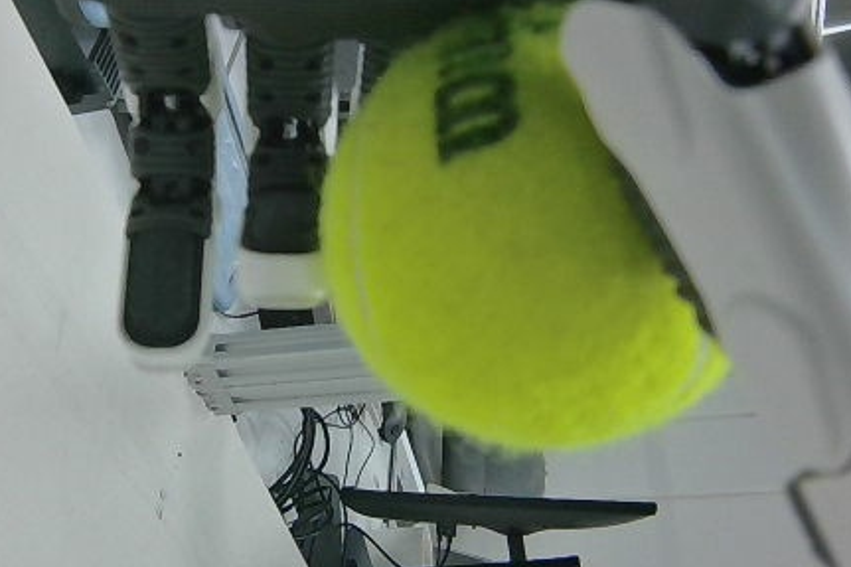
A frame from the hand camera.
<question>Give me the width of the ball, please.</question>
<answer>Around 3.9 cm.</answer>
